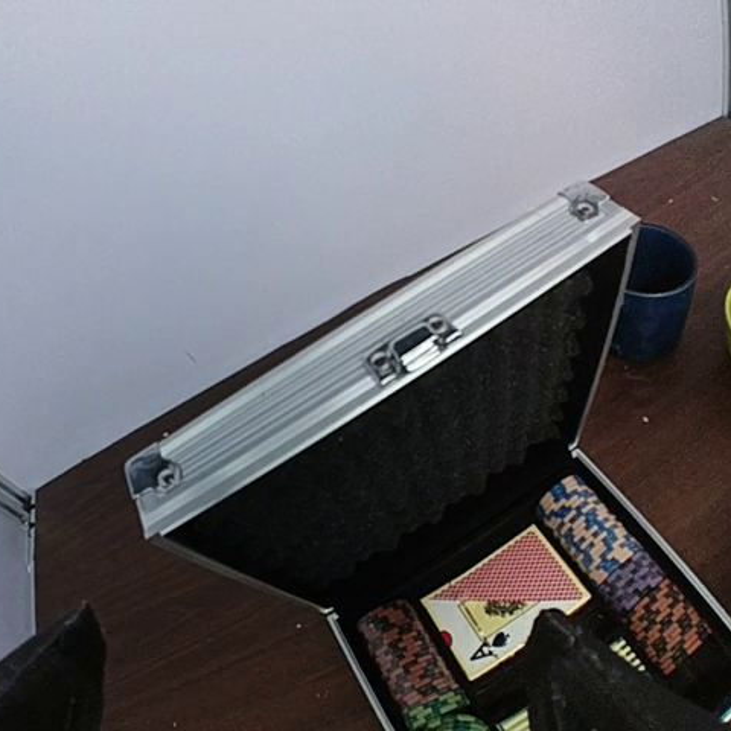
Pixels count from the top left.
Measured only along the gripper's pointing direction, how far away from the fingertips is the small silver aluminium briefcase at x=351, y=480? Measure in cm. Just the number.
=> 12.0
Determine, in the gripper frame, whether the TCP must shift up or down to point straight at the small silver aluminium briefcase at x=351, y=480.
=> down
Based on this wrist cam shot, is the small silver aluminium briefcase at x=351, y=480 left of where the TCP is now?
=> no
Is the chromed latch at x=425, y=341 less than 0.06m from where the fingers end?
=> no
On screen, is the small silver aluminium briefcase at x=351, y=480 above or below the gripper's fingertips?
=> above
